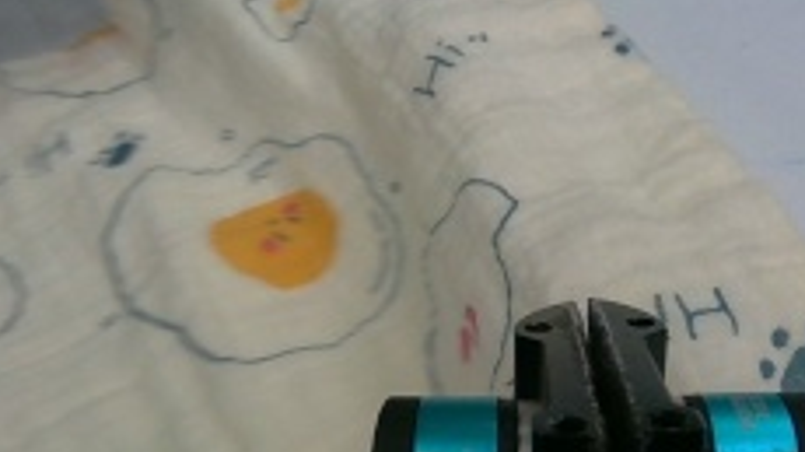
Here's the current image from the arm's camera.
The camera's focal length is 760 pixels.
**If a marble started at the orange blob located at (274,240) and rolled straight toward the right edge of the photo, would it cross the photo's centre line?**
yes

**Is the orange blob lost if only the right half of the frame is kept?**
yes

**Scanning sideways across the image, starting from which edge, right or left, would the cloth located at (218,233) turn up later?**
right

